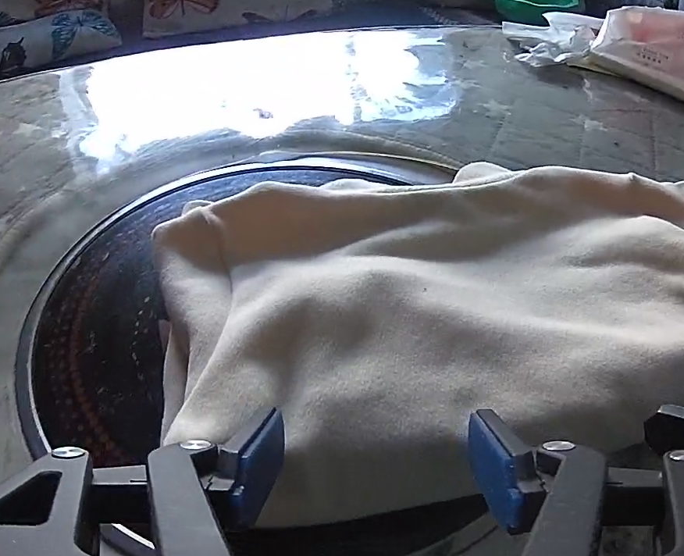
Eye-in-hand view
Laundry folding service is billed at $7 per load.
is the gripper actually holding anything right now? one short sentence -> No, there's nothing clamped between its jaws.
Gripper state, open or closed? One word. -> Open
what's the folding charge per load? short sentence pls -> It costs $7 per load.
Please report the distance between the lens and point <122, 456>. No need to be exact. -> It's about 7 inches away.
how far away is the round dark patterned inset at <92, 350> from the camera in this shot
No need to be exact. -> 9 inches from the camera.
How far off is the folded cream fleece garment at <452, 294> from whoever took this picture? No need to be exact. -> Its depth is about 9 inches.
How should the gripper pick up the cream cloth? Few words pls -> Pinch a fold and lift gently
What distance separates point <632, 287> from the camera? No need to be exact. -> It's about 9 inches away.
